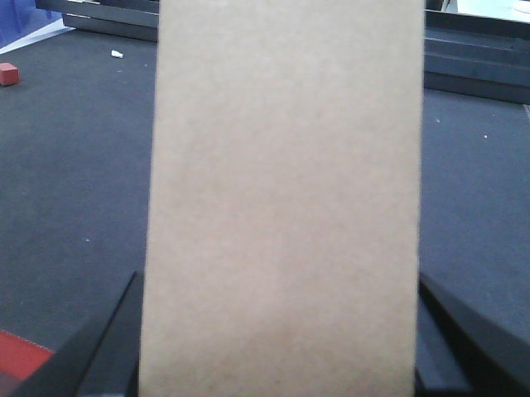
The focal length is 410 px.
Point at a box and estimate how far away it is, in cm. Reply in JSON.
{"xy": [281, 165], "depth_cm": 8.1}
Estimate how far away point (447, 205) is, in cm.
60.5
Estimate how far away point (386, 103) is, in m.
0.08
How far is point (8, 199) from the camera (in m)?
0.57
